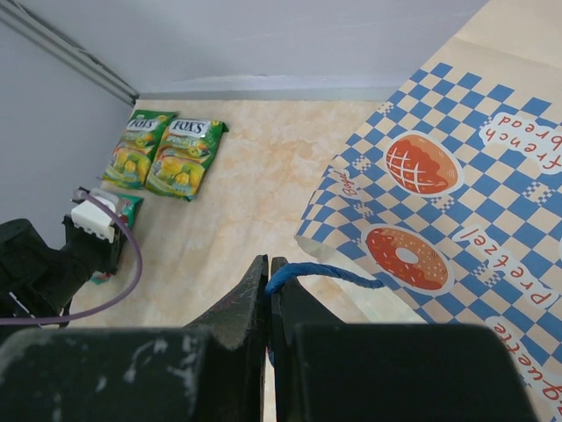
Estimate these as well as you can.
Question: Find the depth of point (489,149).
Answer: Roughly 0.215 m from the viewpoint.

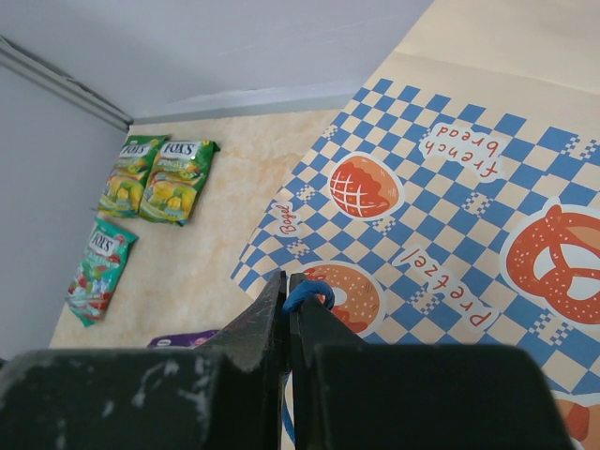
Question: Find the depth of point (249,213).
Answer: Roughly 0.516 m from the viewpoint.

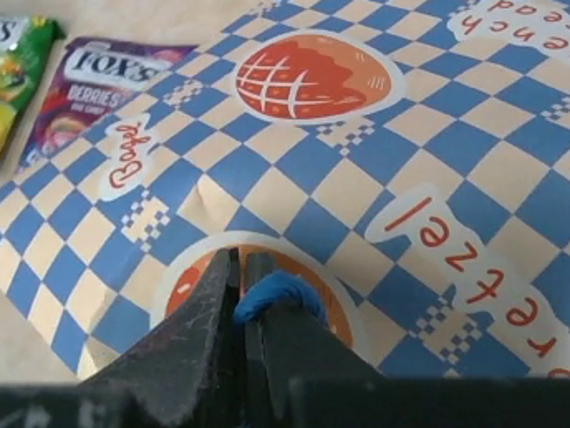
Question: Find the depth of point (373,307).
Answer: Roughly 0.149 m from the viewpoint.

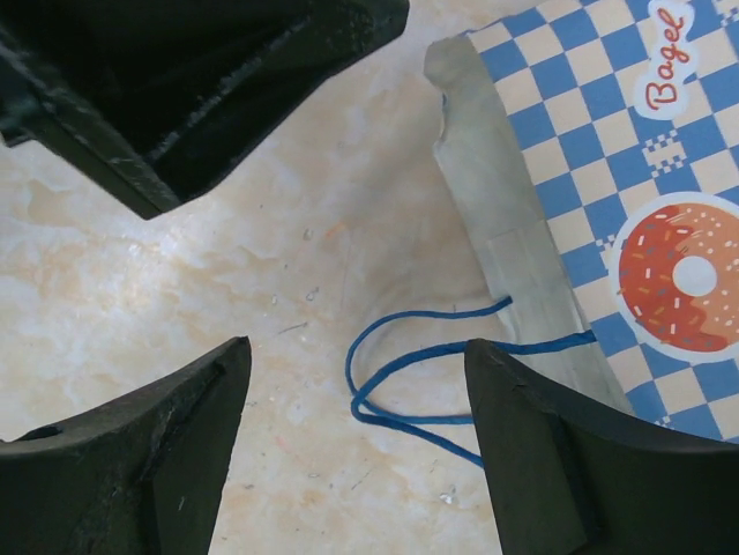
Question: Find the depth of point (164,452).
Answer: Roughly 0.083 m from the viewpoint.

